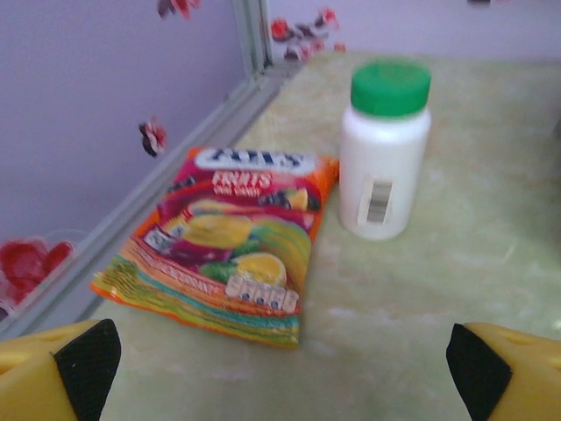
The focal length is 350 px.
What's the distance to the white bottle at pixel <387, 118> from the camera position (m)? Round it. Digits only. 0.17
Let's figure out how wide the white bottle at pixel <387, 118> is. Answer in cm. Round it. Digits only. 5
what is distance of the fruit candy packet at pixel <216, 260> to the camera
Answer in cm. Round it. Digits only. 20
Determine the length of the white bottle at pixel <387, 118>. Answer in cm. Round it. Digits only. 11
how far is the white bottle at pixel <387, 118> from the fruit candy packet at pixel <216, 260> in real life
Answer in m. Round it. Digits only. 0.12
